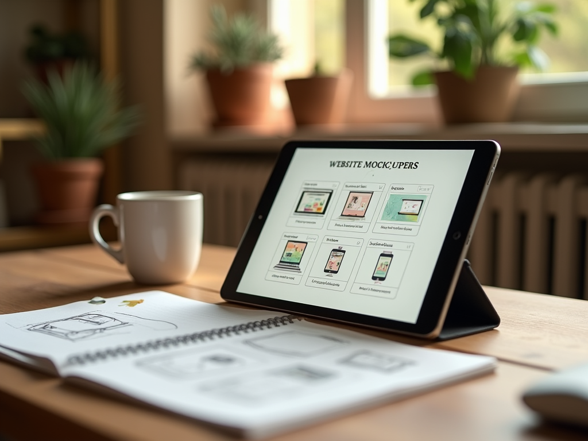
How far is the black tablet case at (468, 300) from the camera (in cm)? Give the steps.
Edges: (468, 260), (440, 340)
Physical size: about 8.5 cm
Size in pixels = sqrt((468 - 440)^2 + (340 - 260)^2) = 85 px
Focal length: about 730 px
Depth = focal length * physical size / size in pixels = 730 * 8.5 / 85 = 73.0 cm
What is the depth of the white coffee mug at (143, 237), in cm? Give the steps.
Edges: (90, 235), (202, 235)
Physical size: about 14.9 cm
Size in pixels = 202 - 90 = 112 px
Depth = focal length * physical size / size in pixels = 730 * 14.9 / 112 = 97.1 cm
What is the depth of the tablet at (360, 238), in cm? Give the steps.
Edges: (220, 294), (486, 296)
Physical size: about 28.2 cm
Size in pixels = sqrt((486 - 220)^2 + (296 - 294)^2) = 266 px
Depth = focal length * physical size / size in pixels = 730 * 28.2 / 266 = 77.4 cm
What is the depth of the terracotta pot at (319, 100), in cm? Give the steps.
Edges: (284, 82), (352, 82)
Physical size: about 18.5 cm
Size in pixels = 352 - 284 = 68 px
Depth = focal length * physical size / size in pixels = 730 * 18.5 / 68 = 198.6 cm
